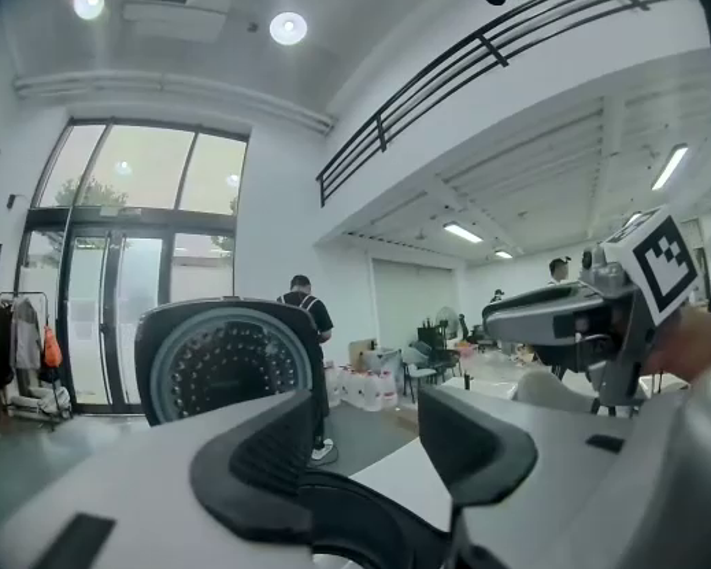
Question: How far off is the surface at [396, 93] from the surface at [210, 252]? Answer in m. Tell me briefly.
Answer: approx 3.24 m

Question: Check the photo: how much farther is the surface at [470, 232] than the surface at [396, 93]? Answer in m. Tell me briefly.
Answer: Roughly 0.98 m farther from the camera.

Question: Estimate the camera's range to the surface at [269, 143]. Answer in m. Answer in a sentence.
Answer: It's 3.07 m away.

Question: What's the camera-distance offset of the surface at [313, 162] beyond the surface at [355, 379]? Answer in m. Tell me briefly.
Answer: About 0.92 m further away.

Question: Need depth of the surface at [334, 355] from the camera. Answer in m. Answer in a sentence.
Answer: That's 3.19 m.

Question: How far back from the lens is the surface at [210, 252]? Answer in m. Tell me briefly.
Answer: 2.64 m or so.

